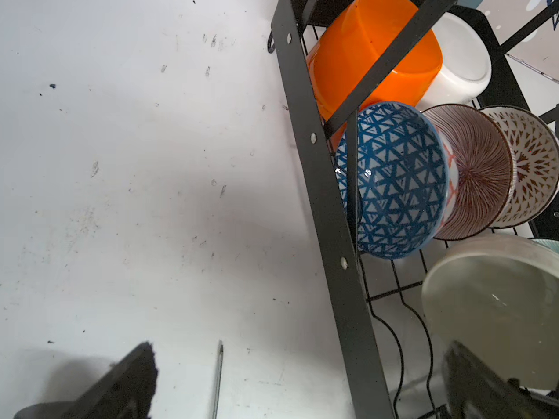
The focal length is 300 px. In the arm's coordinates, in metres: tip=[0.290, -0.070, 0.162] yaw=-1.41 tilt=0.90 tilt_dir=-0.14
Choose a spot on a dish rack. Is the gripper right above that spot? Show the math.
Dish rack: pixel (327, 202)
Where the gripper would land: (224, 332)
Offset right in the picture ≈ 0.063 m
Offset up in the picture ≈ 0.087 m
Picture right, in the arm's axes = (cos(yaw), sin(yaw)) = (cos(-1.41), sin(-1.41)) = (0.160, -0.987)
Picture up, in the arm's axes = (-sin(yaw), cos(yaw)) = (0.987, 0.160)
Move = offset right × picture right + offset up × picture up = 0.063 × (0.160, -0.987) + 0.087 × (0.987, 0.160) = (0.096, -0.048) m
Target = tip + move = (0.290, -0.070) + (0.096, -0.048) = (0.386, -0.118) m
Length of the move = √(0.096² + (-0.048)²) = 0.107 m
Lined up (within 0.02 m)? 0.107 ≥ 0.02, so no
